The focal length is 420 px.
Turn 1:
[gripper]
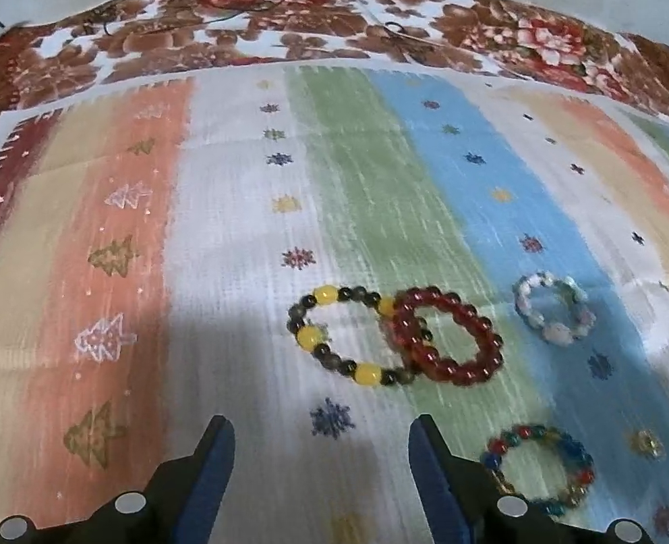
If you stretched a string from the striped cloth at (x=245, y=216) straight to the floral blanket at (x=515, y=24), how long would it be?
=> approx. 77.6 cm
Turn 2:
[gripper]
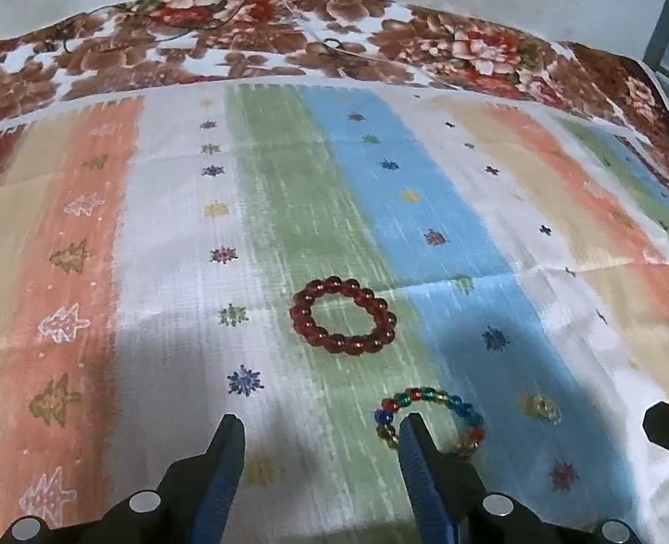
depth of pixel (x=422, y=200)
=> approx. 41.6 cm
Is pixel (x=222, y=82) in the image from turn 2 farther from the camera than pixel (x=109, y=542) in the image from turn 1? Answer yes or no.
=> yes
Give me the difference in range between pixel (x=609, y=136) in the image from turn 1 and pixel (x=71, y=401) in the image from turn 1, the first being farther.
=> approx. 31.0 cm
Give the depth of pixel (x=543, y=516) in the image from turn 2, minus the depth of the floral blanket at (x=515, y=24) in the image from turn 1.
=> -49.9 cm
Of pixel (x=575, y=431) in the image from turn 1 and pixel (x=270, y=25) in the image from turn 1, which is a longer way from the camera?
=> pixel (x=270, y=25) in the image from turn 1
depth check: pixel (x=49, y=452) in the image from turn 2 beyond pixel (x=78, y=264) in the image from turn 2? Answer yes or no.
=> no
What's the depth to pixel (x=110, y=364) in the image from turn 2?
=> approx. 24.2 cm
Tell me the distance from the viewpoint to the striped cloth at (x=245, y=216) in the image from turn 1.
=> approx. 30.7 cm
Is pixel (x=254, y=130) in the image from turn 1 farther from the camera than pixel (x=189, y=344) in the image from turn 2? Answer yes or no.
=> yes
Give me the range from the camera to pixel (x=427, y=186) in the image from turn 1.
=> approx. 35.2 cm
